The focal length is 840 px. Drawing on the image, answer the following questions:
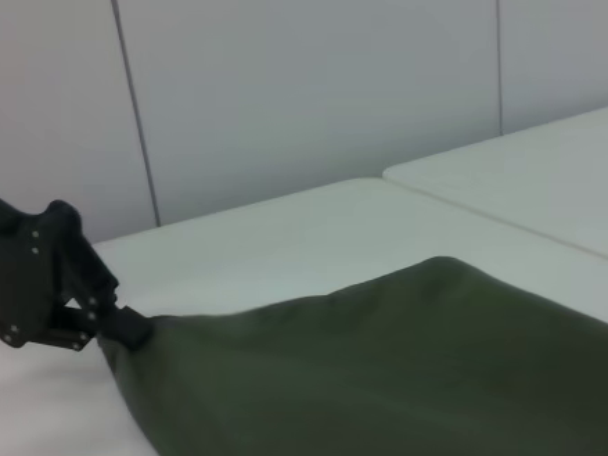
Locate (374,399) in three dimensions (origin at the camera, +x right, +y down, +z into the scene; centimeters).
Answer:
(3.6, 8.7, 42.2)

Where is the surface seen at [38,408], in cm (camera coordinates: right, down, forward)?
(-14.7, 10.0, 47.3)

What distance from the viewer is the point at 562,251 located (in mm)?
587

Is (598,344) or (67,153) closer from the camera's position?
(598,344)

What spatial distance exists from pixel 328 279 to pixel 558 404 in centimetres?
22.5

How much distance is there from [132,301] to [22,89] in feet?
0.753

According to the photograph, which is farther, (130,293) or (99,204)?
(99,204)

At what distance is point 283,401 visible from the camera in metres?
0.428

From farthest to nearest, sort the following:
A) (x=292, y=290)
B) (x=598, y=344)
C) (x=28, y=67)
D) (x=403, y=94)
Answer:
(x=403, y=94)
(x=28, y=67)
(x=292, y=290)
(x=598, y=344)

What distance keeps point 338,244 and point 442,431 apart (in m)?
0.284

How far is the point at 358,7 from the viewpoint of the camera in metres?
0.818

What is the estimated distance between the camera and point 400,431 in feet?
1.303

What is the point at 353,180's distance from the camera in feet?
2.730

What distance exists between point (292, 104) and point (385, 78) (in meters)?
0.105

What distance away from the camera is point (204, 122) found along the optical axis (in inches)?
30.91

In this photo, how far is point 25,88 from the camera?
71.4 cm

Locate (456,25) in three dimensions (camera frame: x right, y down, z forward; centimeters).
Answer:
(15.8, -21.0, 87.0)

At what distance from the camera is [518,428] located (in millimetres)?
390

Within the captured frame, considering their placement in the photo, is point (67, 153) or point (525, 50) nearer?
point (67, 153)

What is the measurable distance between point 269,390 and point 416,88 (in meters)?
0.508

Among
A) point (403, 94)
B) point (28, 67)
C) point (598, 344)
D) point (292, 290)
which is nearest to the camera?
point (598, 344)

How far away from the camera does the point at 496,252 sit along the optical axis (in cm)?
60.2

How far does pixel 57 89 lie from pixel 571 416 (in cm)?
51.3
